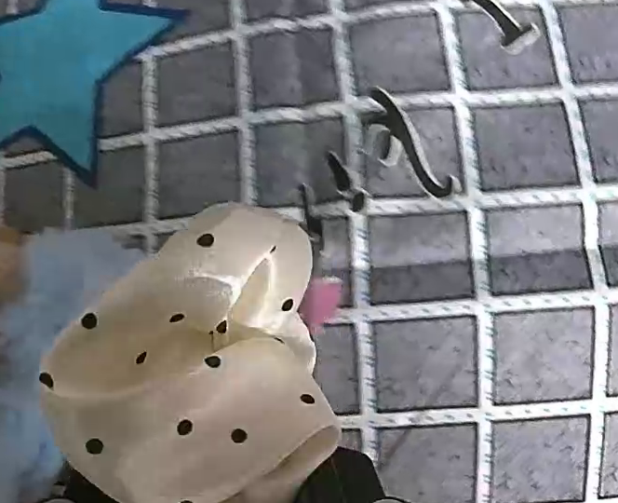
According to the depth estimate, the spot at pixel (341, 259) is 207 millimeters from the camera.
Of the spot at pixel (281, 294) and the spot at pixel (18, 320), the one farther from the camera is the spot at pixel (18, 320).
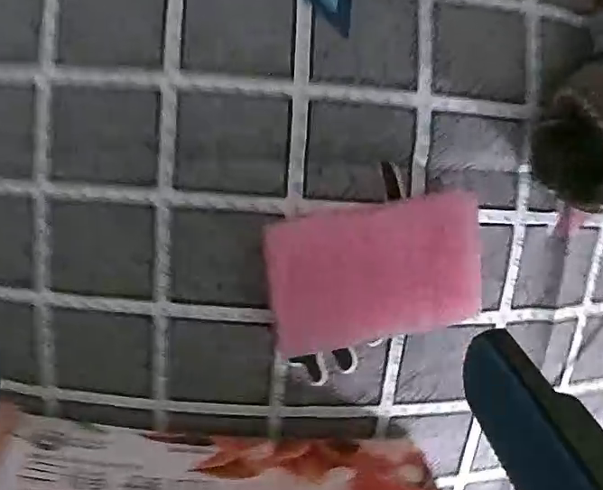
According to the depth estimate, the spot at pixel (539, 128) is 166 millimeters from the camera.
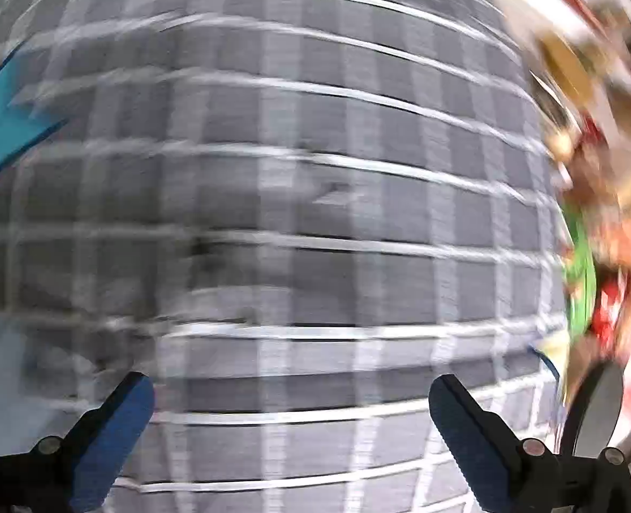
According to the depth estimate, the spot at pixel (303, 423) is 122 millimeters from the camera.
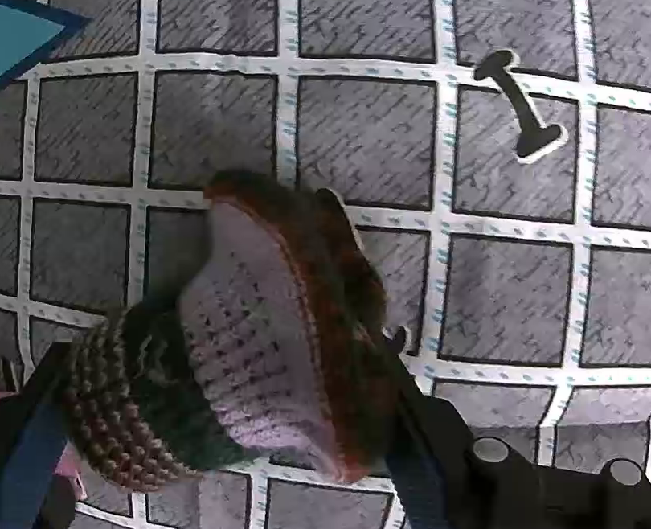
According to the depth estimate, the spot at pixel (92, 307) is 140 millimeters from the camera.
